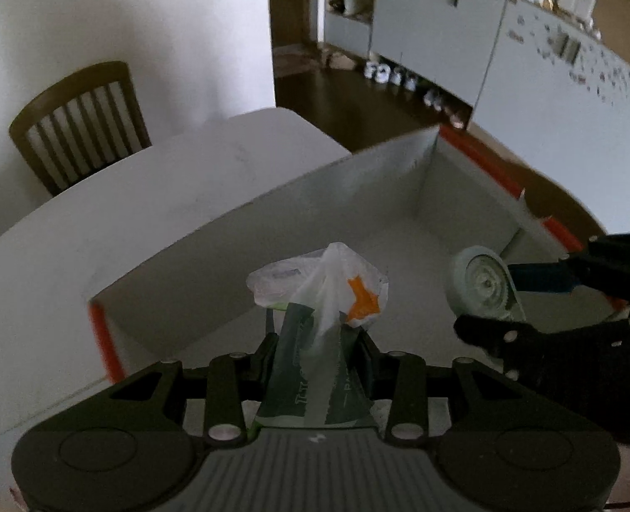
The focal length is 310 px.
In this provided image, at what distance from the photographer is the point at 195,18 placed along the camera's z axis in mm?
732

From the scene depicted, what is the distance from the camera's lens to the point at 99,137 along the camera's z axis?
2.645 ft

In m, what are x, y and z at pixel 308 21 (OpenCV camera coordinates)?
(-0.059, -2.165, 2.284)

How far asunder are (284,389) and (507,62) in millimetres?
1871

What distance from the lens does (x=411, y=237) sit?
11.70 inches

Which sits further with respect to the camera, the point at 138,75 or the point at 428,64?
the point at 428,64

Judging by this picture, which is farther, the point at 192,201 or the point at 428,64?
the point at 428,64

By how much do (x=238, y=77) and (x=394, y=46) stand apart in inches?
56.90

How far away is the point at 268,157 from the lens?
0.368 metres

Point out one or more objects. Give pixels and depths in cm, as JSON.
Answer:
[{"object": "white open box", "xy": [361, 205], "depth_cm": 24.6}, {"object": "dispenser", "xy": [482, 284], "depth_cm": 16.8}, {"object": "white table", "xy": [112, 205], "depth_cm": 32.4}, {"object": "dark green packet", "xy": [295, 380], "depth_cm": 10.3}, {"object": "crumpled white plastic wrapper", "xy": [320, 280], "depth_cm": 12.2}]

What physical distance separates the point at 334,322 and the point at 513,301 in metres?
0.129

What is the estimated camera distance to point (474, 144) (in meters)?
1.636

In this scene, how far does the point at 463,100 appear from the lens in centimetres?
161.3

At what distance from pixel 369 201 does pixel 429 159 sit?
7.1 cm

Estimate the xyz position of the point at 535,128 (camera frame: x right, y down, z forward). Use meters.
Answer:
(1.192, -0.703, 1.273)

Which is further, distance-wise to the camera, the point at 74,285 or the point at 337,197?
the point at 74,285

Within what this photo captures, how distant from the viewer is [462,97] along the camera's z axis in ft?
5.266

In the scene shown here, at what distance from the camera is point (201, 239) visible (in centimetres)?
16.8
